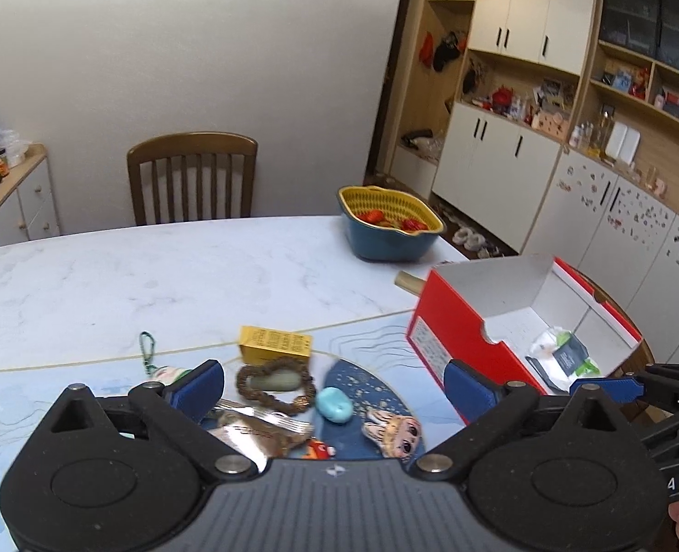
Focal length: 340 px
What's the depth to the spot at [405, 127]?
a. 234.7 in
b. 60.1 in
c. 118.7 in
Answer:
c.
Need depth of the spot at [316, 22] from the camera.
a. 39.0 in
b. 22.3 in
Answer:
a.
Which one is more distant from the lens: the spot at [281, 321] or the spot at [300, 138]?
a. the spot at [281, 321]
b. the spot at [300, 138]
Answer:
b.
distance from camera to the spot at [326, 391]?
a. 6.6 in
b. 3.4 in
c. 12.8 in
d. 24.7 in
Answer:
c.
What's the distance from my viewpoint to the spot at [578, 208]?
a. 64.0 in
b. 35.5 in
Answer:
a.
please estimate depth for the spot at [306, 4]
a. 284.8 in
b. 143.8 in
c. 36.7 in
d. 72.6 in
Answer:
c.
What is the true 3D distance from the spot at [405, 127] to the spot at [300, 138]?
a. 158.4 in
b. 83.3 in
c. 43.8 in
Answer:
b.
